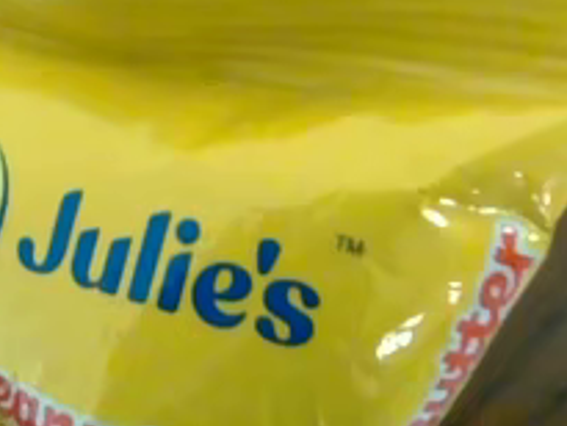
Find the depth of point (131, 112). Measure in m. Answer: approx. 0.076 metres
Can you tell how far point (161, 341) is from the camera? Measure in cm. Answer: approx. 6.9 centimetres
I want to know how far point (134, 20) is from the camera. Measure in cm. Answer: approx. 8.1 centimetres
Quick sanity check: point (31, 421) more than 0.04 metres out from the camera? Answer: yes
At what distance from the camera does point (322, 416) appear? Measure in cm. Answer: approx. 6.9 centimetres
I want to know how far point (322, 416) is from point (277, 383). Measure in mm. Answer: approx. 4 millimetres
